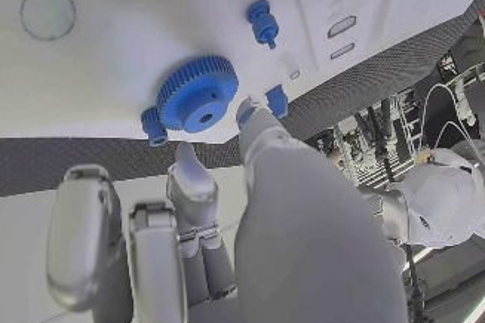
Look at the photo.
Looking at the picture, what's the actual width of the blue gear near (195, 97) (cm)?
5.8
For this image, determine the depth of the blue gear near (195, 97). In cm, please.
12.7
